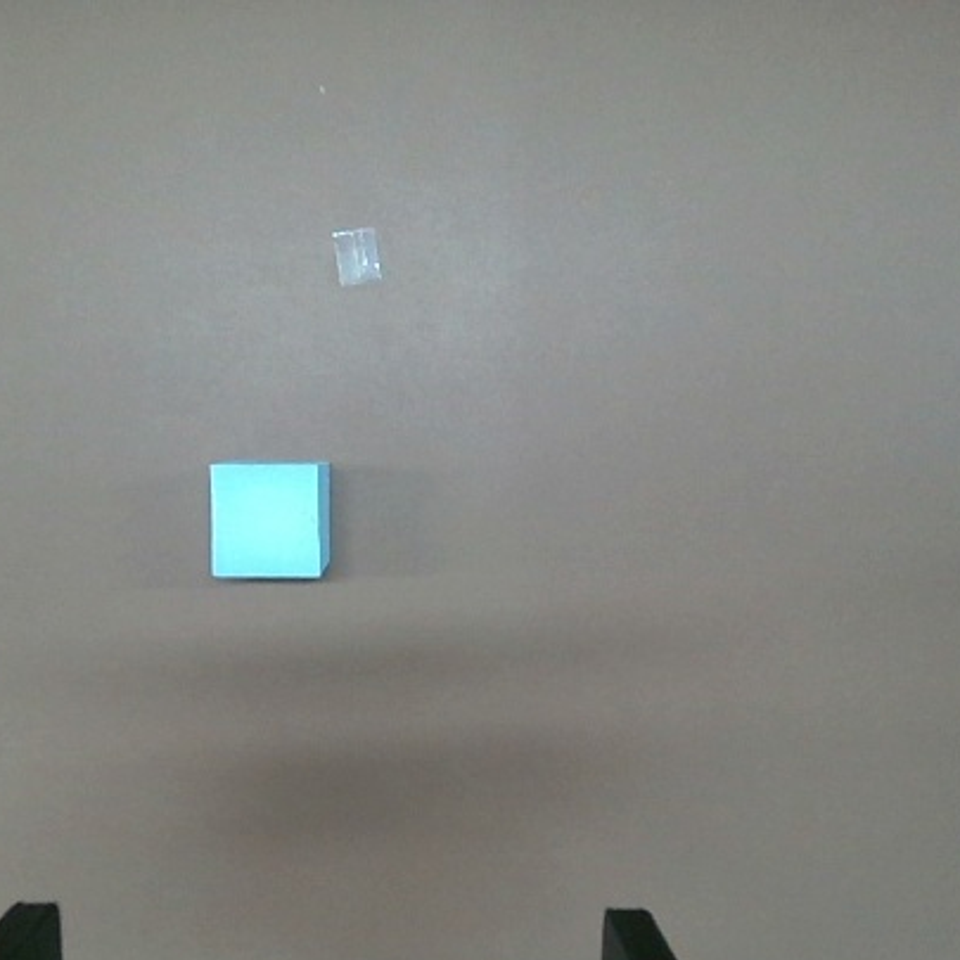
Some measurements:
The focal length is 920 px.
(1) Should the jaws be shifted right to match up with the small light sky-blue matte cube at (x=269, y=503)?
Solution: no
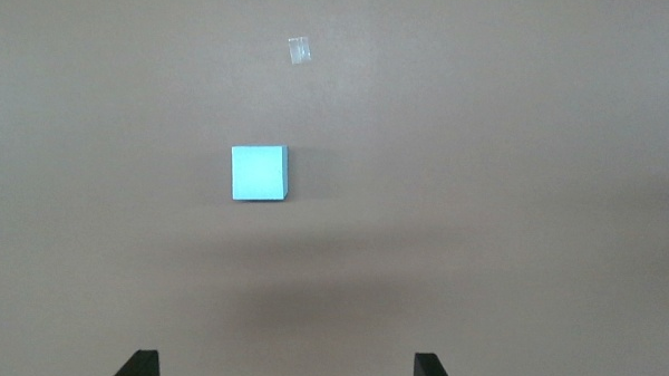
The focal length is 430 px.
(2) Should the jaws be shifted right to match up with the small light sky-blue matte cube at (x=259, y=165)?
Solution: no
